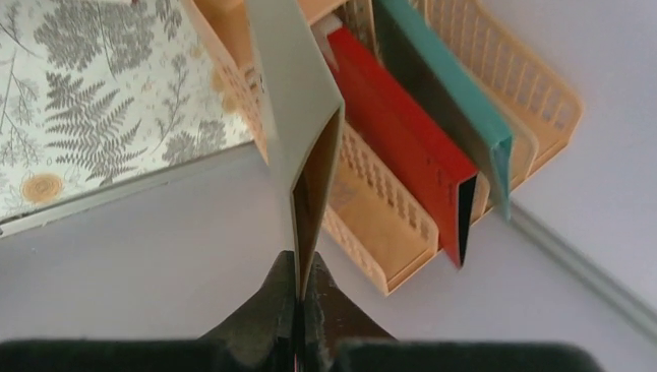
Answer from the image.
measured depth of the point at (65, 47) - 0.389 meters
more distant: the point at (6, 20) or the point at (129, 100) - The point at (129, 100)
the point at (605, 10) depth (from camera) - 0.528 meters
